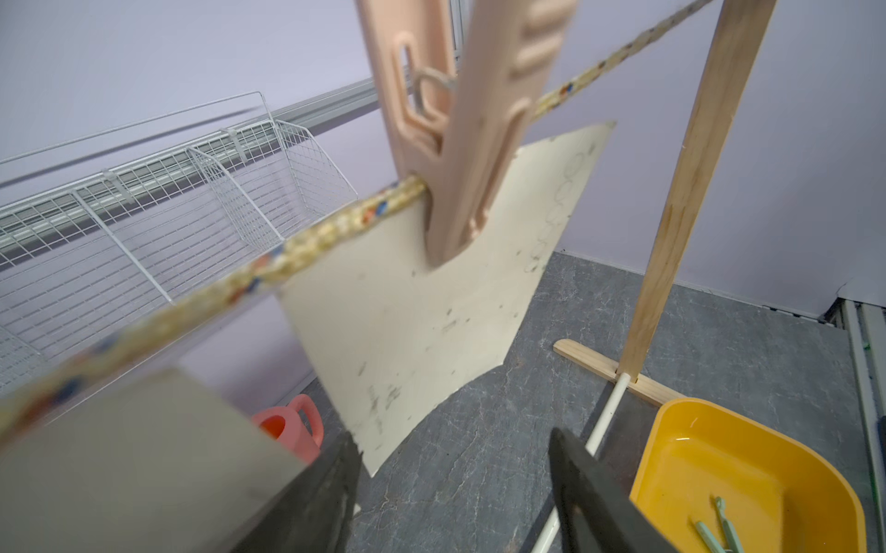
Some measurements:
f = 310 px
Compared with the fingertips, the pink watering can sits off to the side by 213 mm to the left.
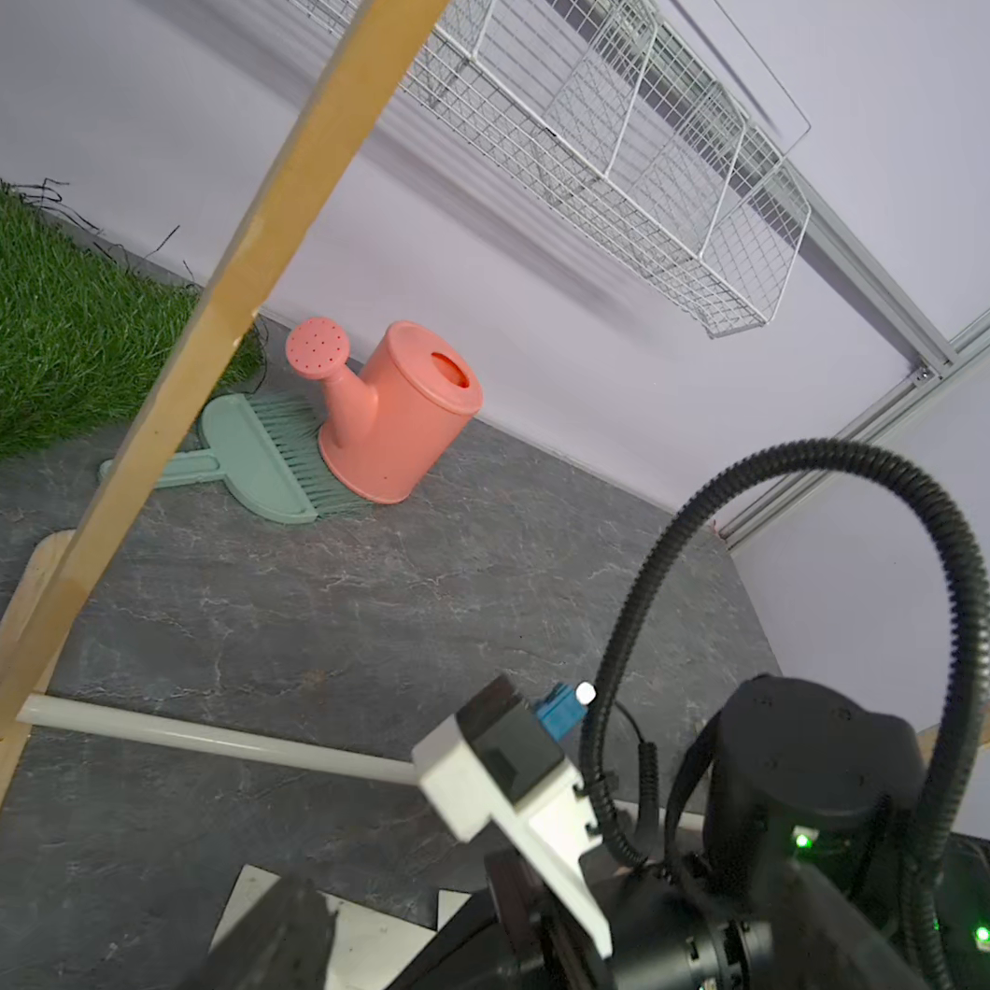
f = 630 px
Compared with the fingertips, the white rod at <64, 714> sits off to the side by 238 mm to the left.
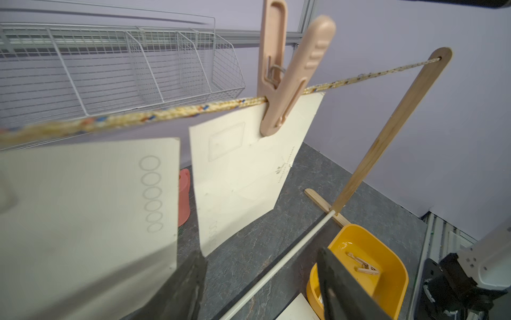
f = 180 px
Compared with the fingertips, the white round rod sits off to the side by 48 mm to the right.
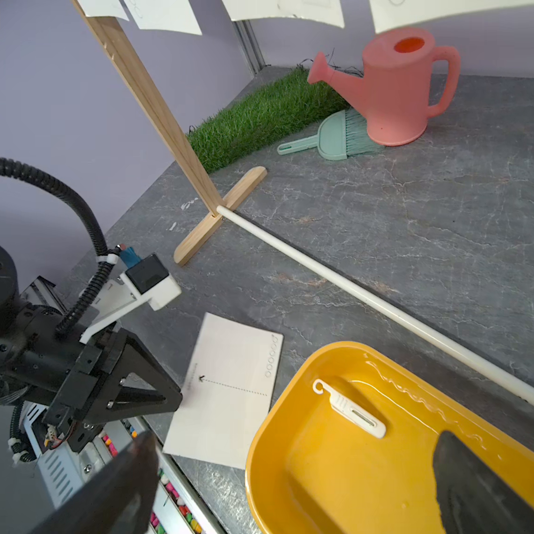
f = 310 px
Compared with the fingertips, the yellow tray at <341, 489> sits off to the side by 45 mm to the right.
